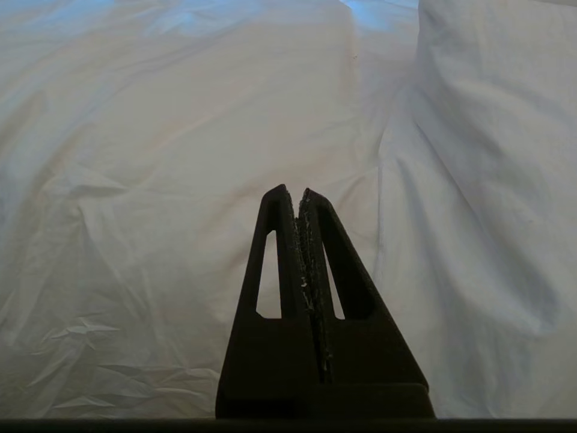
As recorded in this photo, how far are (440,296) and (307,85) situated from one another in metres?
0.27

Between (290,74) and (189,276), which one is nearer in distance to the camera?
(189,276)

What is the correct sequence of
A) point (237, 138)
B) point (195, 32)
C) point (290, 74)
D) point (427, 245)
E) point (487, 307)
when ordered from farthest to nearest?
point (195, 32)
point (290, 74)
point (237, 138)
point (427, 245)
point (487, 307)

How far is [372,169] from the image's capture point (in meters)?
0.35

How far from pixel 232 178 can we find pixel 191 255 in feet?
0.25

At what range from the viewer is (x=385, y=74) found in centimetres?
47.2

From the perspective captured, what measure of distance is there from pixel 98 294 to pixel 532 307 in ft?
1.15

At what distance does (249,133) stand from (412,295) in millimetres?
206

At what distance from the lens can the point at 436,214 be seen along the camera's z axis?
312 millimetres

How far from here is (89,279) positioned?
351mm

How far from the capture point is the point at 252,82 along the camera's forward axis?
0.43 meters

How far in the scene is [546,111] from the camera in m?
0.28

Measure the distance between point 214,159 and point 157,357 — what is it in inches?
7.35

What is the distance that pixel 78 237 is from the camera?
348mm

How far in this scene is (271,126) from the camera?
0.38 m

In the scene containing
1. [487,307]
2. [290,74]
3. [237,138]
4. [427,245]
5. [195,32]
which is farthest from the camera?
[195,32]

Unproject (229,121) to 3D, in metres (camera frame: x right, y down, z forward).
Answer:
(-0.059, -0.093, 0.380)

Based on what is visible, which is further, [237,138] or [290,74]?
[290,74]

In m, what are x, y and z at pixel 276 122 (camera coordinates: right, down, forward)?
(-0.013, -0.093, 0.385)

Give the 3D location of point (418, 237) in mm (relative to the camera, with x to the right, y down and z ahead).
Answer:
(104, 17, 319)

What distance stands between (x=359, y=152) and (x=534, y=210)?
0.15 metres

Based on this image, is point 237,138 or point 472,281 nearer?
point 472,281

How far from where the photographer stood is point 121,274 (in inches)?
13.14
